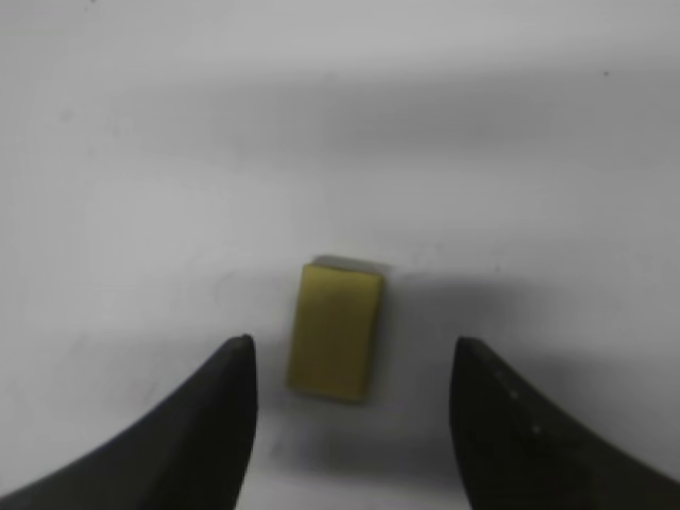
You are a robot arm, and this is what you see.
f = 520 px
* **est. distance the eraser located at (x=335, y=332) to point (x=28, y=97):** 11.7 centimeters
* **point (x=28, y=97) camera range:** 15.9 centimeters
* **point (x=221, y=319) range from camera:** 14.7 centimeters
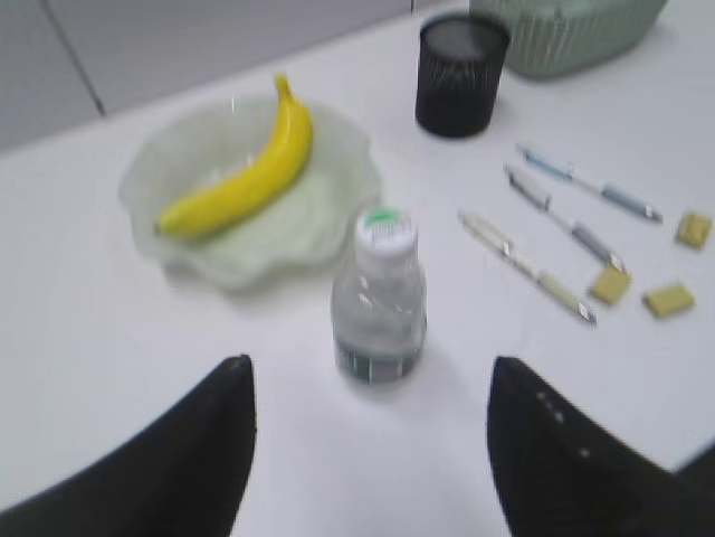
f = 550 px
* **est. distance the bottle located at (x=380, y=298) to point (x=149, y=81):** 42.8 centimeters
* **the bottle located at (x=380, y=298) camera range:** 29.4 centimeters
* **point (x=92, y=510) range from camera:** 6.5 centimeters
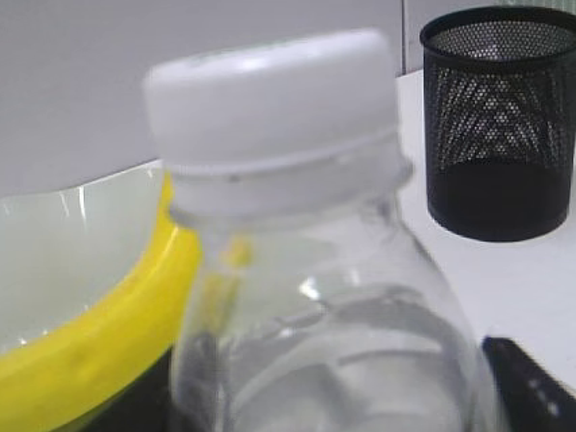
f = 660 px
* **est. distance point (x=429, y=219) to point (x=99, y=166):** 23.4 centimeters
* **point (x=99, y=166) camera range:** 46.6 centimeters
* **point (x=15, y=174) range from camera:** 44.0 centimeters
